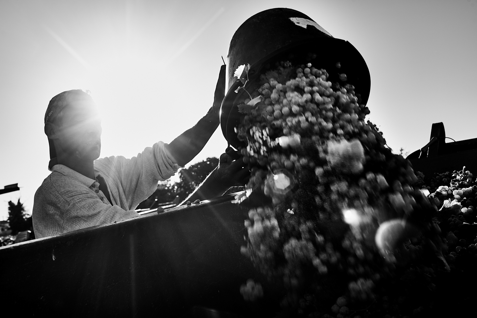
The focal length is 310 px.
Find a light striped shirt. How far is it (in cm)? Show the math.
Pixel: (86, 197)
Edges: (33, 217), (176, 164)
Size in the image = sqrt((176 - 33)^2 + (217 - 164)^2) = 153 px
Physical size: about 52.0 cm
Distance = focal length * physical size / size in the image = 310 * 52.0 / 153 = 105.4 cm
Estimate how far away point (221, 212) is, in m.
0.85
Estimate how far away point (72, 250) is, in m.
0.64
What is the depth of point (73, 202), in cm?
96.4
